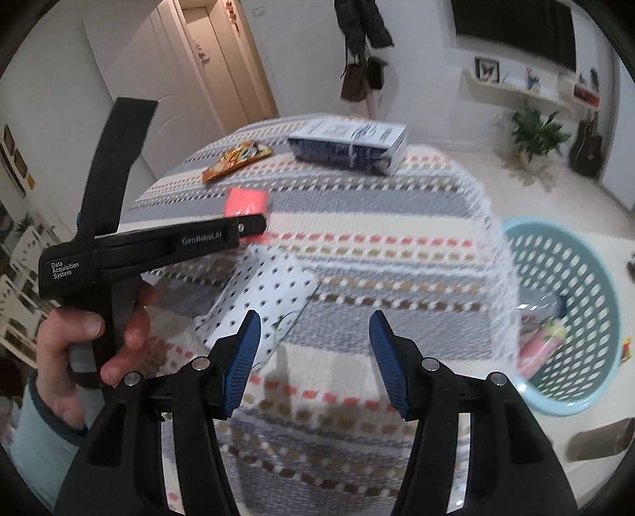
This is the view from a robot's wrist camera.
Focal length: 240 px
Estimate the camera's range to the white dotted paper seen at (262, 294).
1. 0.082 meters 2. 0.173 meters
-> 2
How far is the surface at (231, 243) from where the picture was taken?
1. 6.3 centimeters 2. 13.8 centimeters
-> 2
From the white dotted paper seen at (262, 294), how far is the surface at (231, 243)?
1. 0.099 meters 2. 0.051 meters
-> 2
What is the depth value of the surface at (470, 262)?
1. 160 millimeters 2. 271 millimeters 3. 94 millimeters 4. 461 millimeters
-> 1
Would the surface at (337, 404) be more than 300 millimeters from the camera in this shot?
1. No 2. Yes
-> 1
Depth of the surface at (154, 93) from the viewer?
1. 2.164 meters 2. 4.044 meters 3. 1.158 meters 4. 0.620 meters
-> 3
